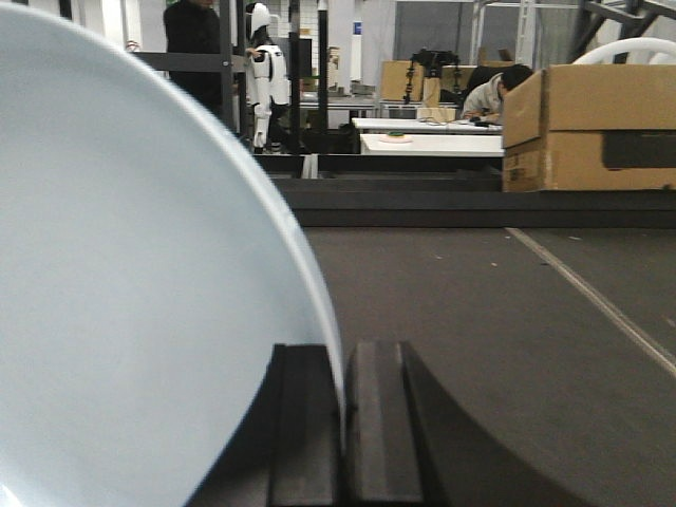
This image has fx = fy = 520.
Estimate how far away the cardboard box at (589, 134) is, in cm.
105.7
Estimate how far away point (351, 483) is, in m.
0.078
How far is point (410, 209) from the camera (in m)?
1.131
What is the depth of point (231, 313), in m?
0.133
